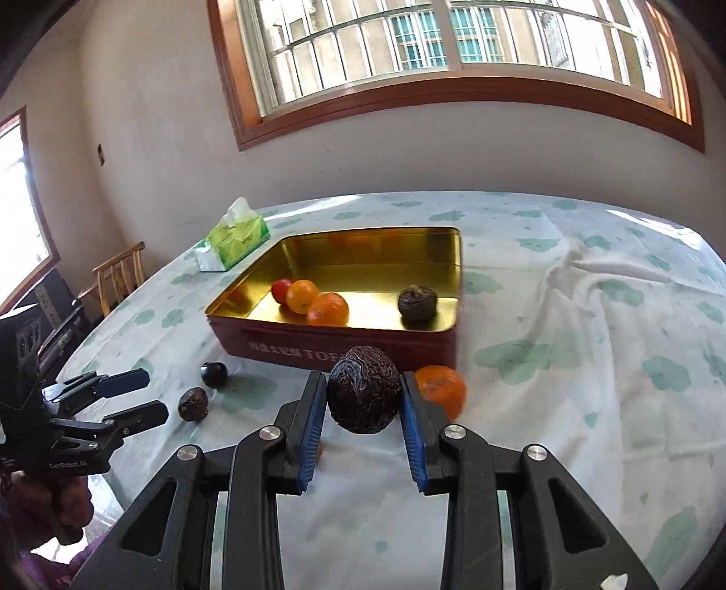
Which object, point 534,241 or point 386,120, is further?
point 386,120

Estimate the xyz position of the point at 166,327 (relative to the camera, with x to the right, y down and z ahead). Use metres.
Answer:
(-0.293, 0.028, 0.344)

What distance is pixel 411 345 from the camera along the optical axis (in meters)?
0.18

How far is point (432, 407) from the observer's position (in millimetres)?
89

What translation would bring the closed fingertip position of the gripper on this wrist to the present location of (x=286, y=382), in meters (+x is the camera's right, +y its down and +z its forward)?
(-0.065, 0.026, 0.095)

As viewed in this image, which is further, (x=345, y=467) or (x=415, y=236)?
(x=415, y=236)

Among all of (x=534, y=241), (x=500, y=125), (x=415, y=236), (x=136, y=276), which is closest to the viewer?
(x=415, y=236)

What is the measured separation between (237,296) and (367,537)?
0.27 meters

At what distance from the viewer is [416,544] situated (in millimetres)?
108

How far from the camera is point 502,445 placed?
0.467 ft

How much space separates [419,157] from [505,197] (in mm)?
266

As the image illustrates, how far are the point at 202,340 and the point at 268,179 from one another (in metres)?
0.79

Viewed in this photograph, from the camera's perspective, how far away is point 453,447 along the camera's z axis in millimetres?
68

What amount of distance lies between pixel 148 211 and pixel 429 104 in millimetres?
1804

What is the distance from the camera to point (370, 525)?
122mm

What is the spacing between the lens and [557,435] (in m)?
0.13

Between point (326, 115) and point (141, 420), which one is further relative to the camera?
point (326, 115)

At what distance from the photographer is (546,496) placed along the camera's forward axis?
4.4cm

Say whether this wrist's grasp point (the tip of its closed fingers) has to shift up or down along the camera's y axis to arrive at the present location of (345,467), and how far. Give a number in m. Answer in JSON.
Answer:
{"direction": "down", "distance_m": 0.063}

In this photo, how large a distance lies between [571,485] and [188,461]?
102 millimetres

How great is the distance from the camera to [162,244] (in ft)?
4.99

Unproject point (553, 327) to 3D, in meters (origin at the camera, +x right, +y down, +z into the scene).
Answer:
(0.169, 0.017, 0.205)

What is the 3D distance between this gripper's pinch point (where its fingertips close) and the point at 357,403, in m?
0.03

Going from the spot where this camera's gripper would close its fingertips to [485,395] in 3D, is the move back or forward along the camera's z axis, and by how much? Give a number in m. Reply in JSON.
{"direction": "forward", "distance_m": 0.046}

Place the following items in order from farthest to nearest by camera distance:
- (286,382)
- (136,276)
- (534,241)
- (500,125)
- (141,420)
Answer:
(136,276)
(500,125)
(534,241)
(286,382)
(141,420)

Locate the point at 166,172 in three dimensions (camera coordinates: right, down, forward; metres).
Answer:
(-1.038, -0.723, 1.085)

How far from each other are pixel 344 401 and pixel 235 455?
50 millimetres
